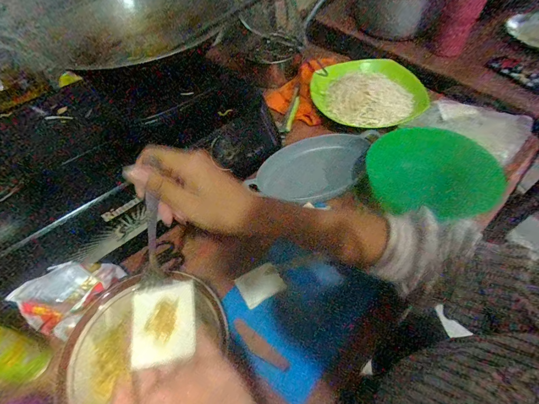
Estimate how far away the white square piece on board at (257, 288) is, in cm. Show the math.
Opposite edges: (241, 296), (279, 273)
Physical size ≈ 5.9 cm
Size in the image = √((279 − 241)² + (296 − 273)²) = 44 px
Focal length ≈ 300 px
Depth = focal length × physical size / size in the image = 300 × 5.9 / 44 = 40.2 cm
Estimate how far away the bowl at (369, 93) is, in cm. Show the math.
Opposite edges: (311, 97), (427, 90)
Physical size ≈ 23.9 cm
Size in the image = √((427 − 311)² + (97 − 90)²) = 116 px
Depth = focal length × physical size / size in the image = 300 × 23.9 / 116 = 61.8 cm
